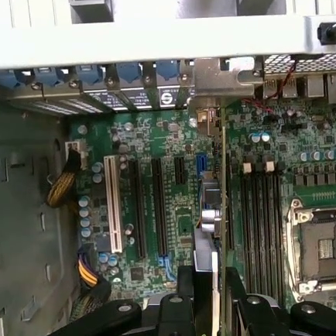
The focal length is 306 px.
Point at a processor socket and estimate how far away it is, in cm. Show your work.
Pixel: (324, 244)
Endpoints: (323, 208), (328, 290)
Span in the image = √((328 - 323)² + (290 - 208)²) = 82 px
Actual span ≈ 8.0 cm
Depth = focal length · actual span / span in the image = 306 · 8.0 / 82 = 29.9 cm
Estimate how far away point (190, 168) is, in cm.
28.2
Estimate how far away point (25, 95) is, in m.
0.164
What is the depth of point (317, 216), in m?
0.289
